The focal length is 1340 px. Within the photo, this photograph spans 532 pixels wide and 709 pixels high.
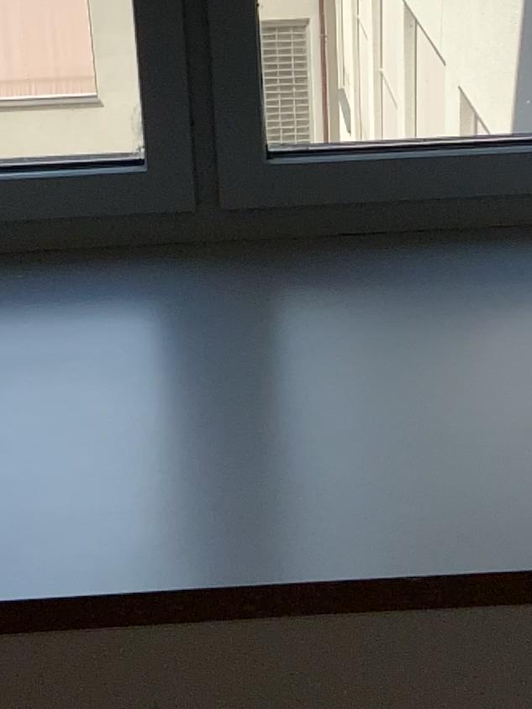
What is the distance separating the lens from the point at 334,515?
3.71ft

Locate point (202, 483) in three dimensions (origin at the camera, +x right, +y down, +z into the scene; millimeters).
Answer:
(-54, 110, 1184)

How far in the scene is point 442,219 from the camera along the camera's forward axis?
5.68 ft

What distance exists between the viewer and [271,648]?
1.09 meters

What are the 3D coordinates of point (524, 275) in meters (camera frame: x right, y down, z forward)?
(0.31, -0.09, 1.58)

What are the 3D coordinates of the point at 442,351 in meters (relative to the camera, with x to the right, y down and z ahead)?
(0.18, 0.00, 1.40)

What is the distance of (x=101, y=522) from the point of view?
3.73 ft

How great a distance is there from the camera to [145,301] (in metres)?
1.57

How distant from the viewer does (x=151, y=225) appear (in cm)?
171

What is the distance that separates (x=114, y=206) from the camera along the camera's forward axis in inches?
68.1

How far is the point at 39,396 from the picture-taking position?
1358mm

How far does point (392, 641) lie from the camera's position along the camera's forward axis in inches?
43.2
